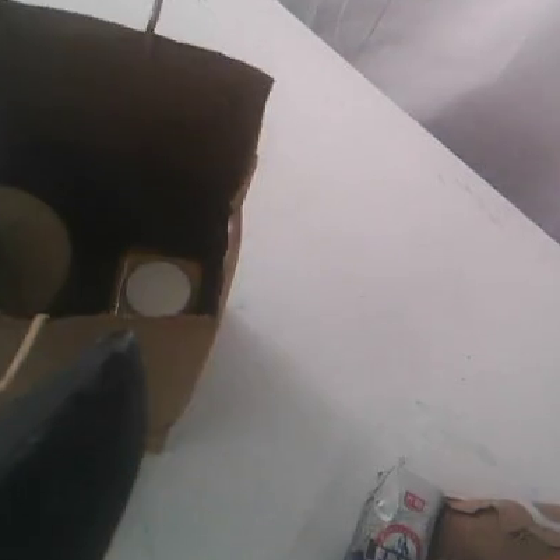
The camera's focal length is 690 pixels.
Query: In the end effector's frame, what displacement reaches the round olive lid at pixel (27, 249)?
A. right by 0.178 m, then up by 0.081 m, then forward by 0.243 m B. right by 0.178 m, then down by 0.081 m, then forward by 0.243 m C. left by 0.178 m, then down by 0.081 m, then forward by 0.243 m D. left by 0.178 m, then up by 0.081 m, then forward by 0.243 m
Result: C
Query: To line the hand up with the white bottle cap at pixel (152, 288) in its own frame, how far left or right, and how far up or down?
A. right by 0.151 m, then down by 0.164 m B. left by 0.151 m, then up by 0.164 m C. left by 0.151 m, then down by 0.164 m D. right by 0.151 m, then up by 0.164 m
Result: C
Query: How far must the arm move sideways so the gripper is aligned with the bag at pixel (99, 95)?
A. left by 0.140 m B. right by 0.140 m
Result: A
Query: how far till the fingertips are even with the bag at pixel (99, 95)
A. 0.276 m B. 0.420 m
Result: A
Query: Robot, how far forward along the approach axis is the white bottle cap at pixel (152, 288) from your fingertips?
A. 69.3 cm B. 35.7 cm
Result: B
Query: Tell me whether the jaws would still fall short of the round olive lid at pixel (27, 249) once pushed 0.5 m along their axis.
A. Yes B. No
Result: B
